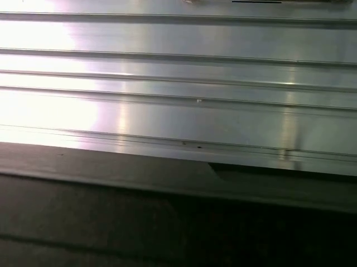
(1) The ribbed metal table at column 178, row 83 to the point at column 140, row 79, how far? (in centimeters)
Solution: They're about 3.7cm apart.
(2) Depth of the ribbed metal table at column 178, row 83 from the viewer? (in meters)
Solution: 0.208m or so.
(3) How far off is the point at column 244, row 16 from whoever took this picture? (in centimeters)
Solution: The point at column 244, row 16 sits about 20.1cm away.
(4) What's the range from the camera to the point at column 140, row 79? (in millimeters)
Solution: 212mm or so.
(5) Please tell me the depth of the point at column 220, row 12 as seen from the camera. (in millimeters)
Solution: It's roughly 204mm from the lens.
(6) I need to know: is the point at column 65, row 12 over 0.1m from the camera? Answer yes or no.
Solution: Yes
